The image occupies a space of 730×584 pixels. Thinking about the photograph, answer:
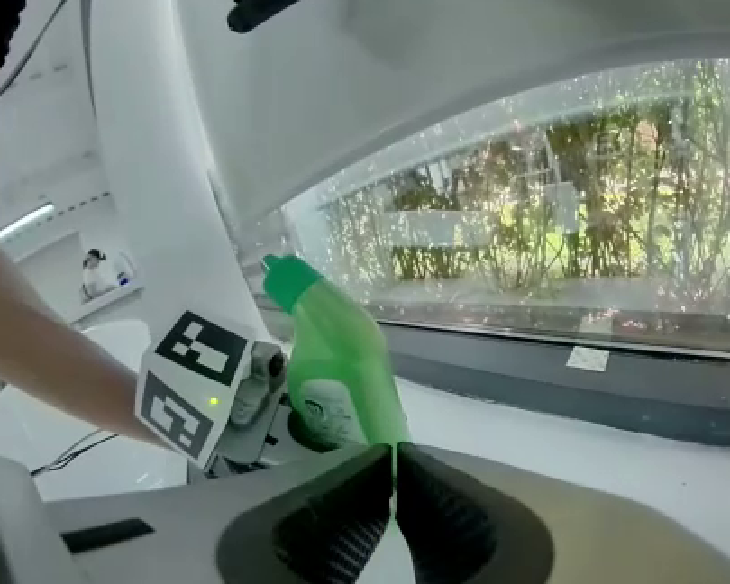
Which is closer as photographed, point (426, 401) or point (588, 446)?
point (588, 446)

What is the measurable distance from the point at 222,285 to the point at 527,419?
669 millimetres

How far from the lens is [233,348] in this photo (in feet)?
0.611

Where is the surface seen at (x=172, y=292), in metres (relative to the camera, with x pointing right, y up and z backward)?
(-0.454, 0.002, -0.579)

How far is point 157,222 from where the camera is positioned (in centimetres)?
54.9

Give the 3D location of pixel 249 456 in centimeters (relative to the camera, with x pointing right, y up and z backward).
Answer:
(-7.5, -10.3, -15.1)

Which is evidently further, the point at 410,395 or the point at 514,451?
the point at 410,395

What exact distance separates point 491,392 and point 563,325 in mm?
119

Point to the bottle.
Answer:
[339,357]

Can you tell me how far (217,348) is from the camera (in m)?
0.179

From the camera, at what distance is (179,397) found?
14.2 cm

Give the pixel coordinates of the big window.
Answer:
(570,204)

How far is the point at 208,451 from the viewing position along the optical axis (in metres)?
0.146

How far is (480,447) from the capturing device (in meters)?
0.223

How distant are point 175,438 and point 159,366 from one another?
0.051 m

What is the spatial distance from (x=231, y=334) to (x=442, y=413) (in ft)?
0.762

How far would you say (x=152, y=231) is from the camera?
1.783 feet

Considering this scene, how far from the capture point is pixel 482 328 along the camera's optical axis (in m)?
0.330

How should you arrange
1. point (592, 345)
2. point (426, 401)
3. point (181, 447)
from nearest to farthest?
point (181, 447)
point (592, 345)
point (426, 401)
